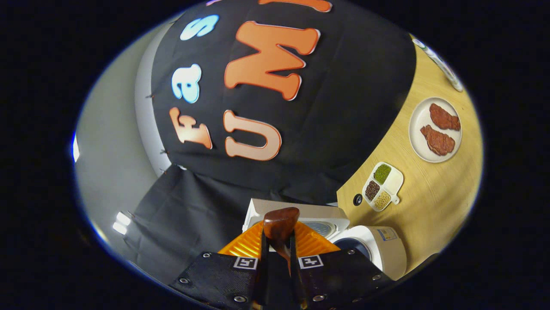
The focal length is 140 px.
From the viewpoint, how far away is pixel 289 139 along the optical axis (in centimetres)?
67.2

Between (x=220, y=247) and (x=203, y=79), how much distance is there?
1.013m

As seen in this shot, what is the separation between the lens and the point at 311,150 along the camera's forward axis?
701 mm

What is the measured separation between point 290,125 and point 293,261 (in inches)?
23.77

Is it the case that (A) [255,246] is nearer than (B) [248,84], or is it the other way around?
(A) [255,246]

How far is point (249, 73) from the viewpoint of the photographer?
1.416 feet

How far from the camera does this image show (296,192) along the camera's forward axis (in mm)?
958

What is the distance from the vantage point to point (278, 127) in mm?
629

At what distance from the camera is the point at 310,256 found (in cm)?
6.6

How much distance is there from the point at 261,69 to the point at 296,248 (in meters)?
0.564

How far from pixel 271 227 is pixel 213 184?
1.078 meters

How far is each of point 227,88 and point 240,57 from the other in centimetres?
16.7

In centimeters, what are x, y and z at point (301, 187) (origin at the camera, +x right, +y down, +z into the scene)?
(17.7, 22.5, 92.6)

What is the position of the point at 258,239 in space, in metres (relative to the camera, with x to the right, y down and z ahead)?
(-0.015, 0.076, 0.097)

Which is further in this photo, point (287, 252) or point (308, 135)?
point (308, 135)

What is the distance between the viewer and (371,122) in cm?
53.3

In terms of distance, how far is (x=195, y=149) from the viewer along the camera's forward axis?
2.633 feet

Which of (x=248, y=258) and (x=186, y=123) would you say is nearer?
(x=248, y=258)

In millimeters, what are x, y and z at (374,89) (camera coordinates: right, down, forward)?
(427, -339, 420)

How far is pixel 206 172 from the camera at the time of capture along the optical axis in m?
0.972

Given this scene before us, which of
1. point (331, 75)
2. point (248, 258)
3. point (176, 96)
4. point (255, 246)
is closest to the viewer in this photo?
point (248, 258)

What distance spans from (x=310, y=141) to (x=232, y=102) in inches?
16.71

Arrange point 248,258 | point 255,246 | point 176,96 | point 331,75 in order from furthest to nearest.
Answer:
point 176,96 > point 331,75 > point 255,246 > point 248,258
